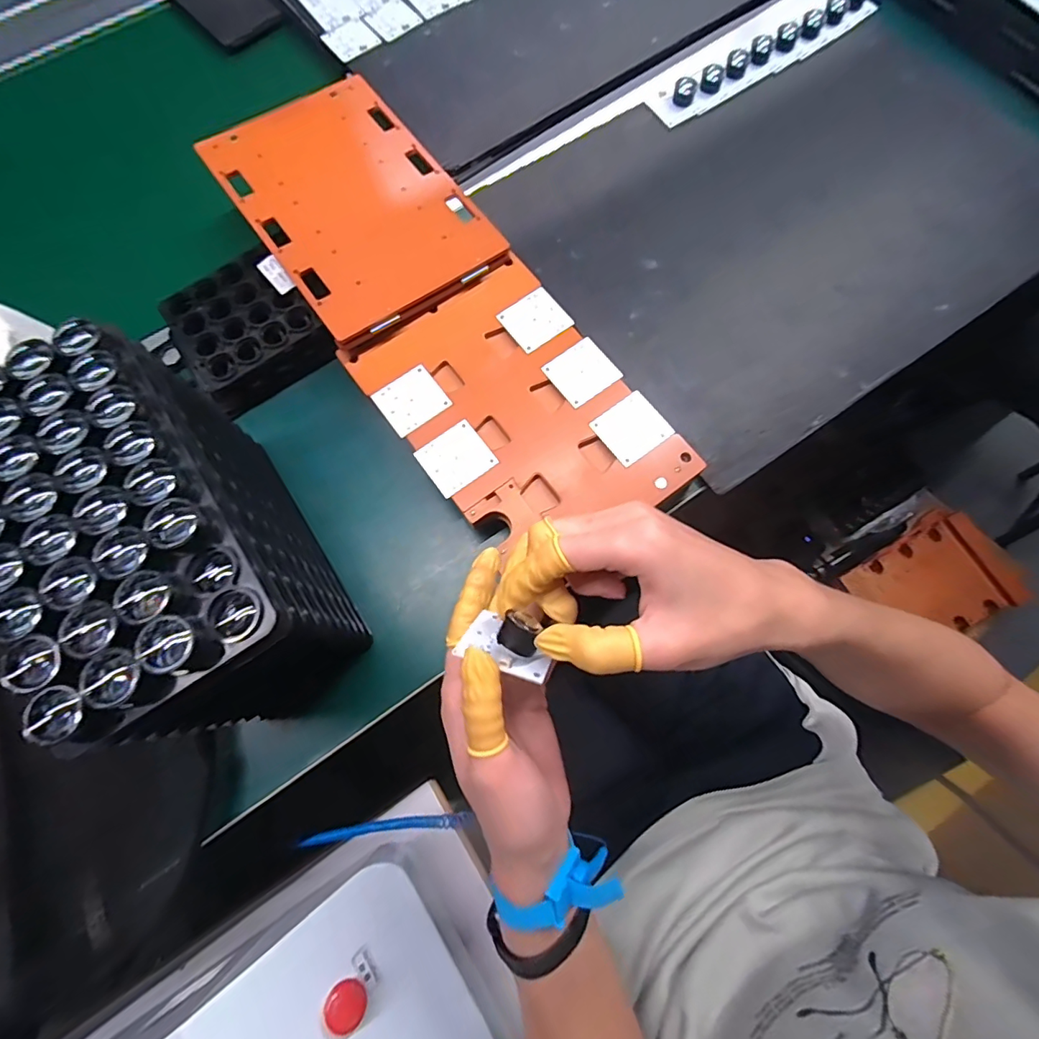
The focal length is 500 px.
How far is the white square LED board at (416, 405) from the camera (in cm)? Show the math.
Endpoints: (385, 418), (437, 382)
Physical span ≈ 4.9 cm
Span in the image = √((437 - 385)² + (418 - 382)²) = 63 px
Distance from the camera = focal length · physical span / span in the image = 500 · 4.9 / 63 = 38.9 cm
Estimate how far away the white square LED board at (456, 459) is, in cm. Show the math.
Endpoints: (429, 476), (482, 439)
Physical span ≈ 4.9 cm
Span in the image = √((482 - 429)² + (476 - 439)²) = 65 px
Distance from the camera = focal length · physical span / span in the image = 500 · 4.9 / 65 = 37.7 cm
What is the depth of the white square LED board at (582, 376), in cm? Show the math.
Endpoints: (557, 389), (606, 355)
Physical span ≈ 4.7 cm
Span in the image = √((606 - 557)² + (389 - 355)²) = 60 px
Distance from the camera = focal length · physical span / span in the image = 500 · 4.7 / 60 = 39.2 cm
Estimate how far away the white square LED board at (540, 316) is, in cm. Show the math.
Endpoints: (509, 335), (558, 303)
Physical span ≈ 4.7 cm
Span in the image = √((558 - 509)² + (335 - 303)²) = 59 px
Distance from the camera = focal length · physical span / span in the image = 500 · 4.7 / 59 = 39.8 cm
